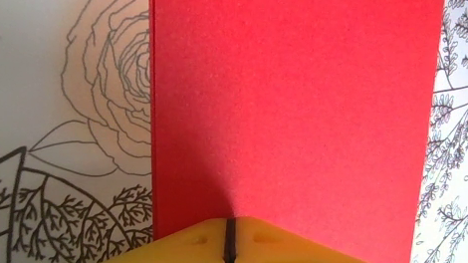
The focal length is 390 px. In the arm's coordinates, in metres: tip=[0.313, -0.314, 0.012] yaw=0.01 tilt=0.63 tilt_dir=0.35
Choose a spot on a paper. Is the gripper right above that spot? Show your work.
Paper: at (298, 52)
Going straight down, the gripper lands at: (228, 234)
Error right in the picture ≈ 0.018 m
Error up in the picture ≈ 0.043 m
Picture right, in the arm's axes = (cos(yaw), sin(yaw)) = (cos(0.01), sin(0.01)) = (1.000, 0.010)
Picture up, in the arm's axes = (-sin(yaw), cos(yaw)) = (-0.010, 1.000)
Move = error right * picture right + error up * picture up = 0.018 * (1.000, 0.010) + 0.043 * (-0.010, 1.000) = (0.018, 0.043) m
Target = tip + move = (0.313, -0.314) + (0.018, 0.043) = (0.331, -0.271) m
Length of the move = sqrt(0.018^2 + 0.043^2) = 0.047 m
Lined up (within 0.02 m)? 0.047 >= 0.02, so no
